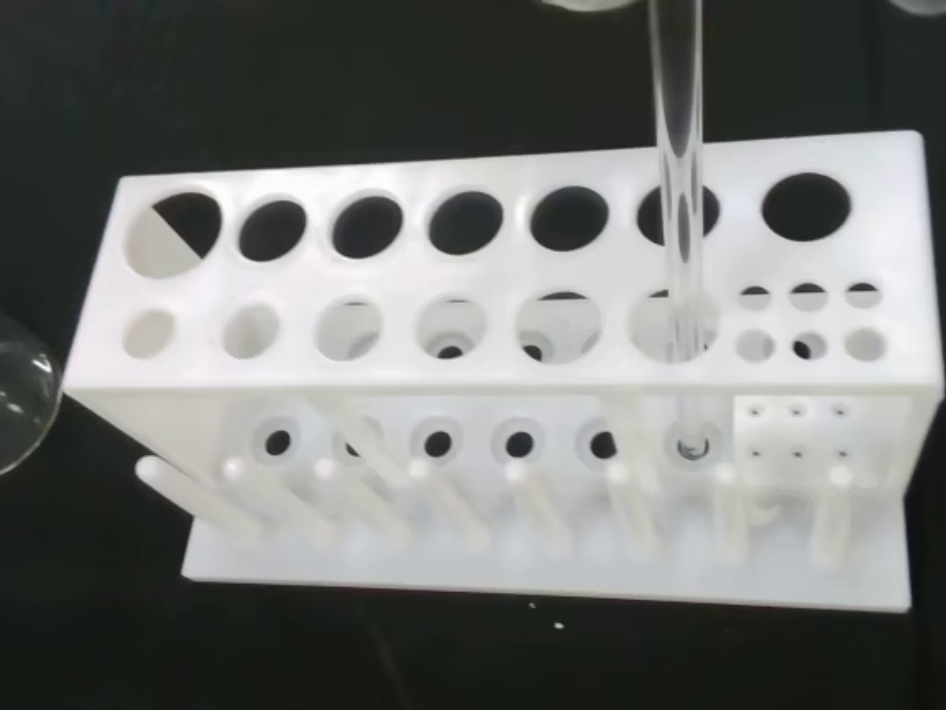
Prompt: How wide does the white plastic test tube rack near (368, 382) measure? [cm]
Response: 13.2 centimeters

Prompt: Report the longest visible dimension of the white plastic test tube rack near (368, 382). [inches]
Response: 8.8 inches

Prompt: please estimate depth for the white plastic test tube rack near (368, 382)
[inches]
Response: 10.0 inches

